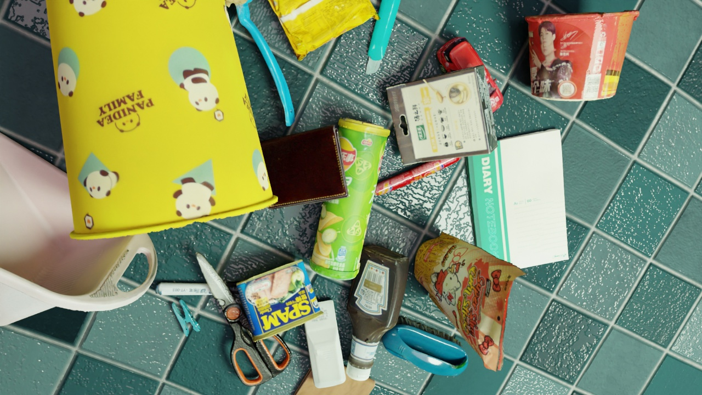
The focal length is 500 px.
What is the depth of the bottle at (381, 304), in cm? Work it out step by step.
Edge pixels: (388, 249), (355, 380)
Physical size across the line of sight ~ 19.7 cm
Apparent size = sqrt((388 - 355)**2 + (380 - 249)**2) = 135 px
Depth = focal length * physical size / apparent size = 500 * 19.7 / 135 = 73.0 cm
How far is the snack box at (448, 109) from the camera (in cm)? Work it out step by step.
Edge pixels: (394, 128), (491, 107)
Physical size across the line of sight ~ 13.6 cm
Apparent size = sqrt((491 - 394)**2 + (128 - 107)**2) = 99 px
Depth = focal length * physical size / apparent size = 500 * 13.6 / 99 = 68.7 cm
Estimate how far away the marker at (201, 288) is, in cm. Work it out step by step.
Edge pixels: (155, 289), (236, 288)
Physical size across the line of sight ~ 11.5 cm
Apparent size = sqrt((236 - 155)**2 + (289 - 288)**2) = 81 px
Depth = focal length * physical size / apparent size = 500 * 11.5 / 81 = 71.0 cm
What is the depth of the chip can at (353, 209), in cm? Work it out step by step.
Edge pixels: (363, 121), (328, 278)
Physical size across the line of sight ~ 22.2 cm
Apparent size = sqrt((363 - 328)**2 + (278 - 121)**2) = 161 px
Depth = focal length * physical size / apparent size = 500 * 22.2 / 161 = 68.9 cm
